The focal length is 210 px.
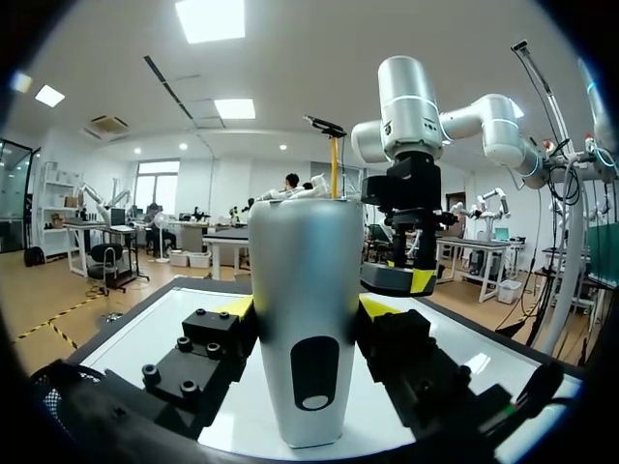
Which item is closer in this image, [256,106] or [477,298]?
[477,298]

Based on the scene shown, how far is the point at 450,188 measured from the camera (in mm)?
5127

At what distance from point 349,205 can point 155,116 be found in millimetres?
3977

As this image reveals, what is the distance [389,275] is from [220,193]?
16.983ft

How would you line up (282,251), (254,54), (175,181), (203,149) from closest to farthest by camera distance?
(282,251), (254,54), (203,149), (175,181)

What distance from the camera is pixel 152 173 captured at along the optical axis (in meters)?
4.450

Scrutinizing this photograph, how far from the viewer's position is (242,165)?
4849 mm

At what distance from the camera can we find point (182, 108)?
2366 mm

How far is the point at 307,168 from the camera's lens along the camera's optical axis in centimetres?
517.5

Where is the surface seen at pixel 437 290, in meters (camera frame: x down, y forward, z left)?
(0.968, 2.514, -1.923)

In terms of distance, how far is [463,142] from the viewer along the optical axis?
2.970 meters

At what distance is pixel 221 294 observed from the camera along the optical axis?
0.426 meters

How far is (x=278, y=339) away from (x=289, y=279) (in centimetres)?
3.1

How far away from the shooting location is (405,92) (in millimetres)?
236

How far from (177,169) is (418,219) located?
5.957 meters

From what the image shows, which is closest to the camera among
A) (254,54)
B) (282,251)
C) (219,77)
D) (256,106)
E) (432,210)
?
(282,251)

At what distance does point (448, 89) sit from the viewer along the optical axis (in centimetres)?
166.6

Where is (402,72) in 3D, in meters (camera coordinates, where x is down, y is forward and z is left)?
(-0.250, 0.236, -0.152)

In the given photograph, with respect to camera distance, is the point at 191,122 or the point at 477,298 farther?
the point at 191,122

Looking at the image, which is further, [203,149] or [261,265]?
[203,149]

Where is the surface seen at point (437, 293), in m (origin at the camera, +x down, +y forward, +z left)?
(0.972, 2.406, -1.848)

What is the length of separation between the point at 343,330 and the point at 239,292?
0.429 m

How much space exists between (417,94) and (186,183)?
18.626 ft
